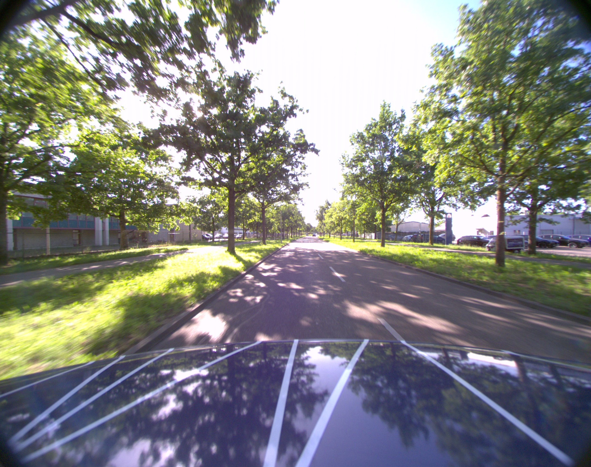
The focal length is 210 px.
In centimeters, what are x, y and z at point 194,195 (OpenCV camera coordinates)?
(-1878, -735, 3817)

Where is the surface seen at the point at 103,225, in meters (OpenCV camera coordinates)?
(-30.74, -1.66, 33.00)

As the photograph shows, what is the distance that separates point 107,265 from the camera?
10090mm

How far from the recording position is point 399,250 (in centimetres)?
1738

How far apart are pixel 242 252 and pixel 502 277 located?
14.8m

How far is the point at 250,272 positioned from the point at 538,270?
1152cm

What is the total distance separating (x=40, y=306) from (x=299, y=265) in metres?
8.59

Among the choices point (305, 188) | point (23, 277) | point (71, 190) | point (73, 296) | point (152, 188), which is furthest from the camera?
point (305, 188)

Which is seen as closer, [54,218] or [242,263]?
[242,263]

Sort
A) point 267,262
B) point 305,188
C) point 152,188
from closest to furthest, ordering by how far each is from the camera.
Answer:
point 267,262, point 152,188, point 305,188

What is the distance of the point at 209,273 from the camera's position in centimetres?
822

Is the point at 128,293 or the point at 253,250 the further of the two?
the point at 253,250

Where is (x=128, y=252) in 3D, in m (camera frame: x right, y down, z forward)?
(-13.60, 1.36, 16.76)

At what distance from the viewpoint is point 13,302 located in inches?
185

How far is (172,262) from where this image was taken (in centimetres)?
1053

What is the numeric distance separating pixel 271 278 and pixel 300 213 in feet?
206

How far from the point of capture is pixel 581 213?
1038 cm

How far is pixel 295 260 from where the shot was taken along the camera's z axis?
1282 centimetres

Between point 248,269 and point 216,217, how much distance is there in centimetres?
3311

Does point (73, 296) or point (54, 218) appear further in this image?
point (54, 218)

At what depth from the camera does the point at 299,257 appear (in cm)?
1471

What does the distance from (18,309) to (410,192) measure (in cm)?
2361

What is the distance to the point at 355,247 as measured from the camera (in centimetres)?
2129
